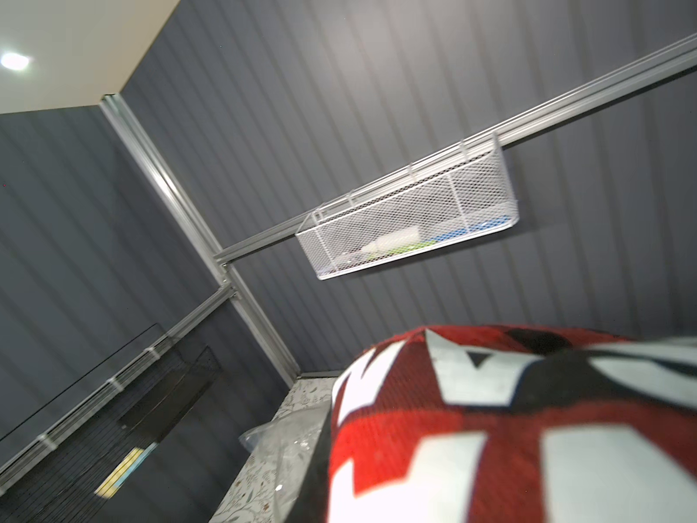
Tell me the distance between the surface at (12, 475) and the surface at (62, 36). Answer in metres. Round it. My estimate is 0.72 metres.
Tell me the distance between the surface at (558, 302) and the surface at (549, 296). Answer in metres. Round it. My estimate is 0.02 metres.
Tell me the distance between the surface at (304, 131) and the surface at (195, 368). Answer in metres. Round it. My estimate is 0.59 metres.
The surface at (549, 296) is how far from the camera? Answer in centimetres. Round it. Roughly 57 centimetres from the viewpoint.
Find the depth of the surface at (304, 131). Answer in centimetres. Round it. I'd say 62 centimetres.
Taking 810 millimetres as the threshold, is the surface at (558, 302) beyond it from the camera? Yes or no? No.
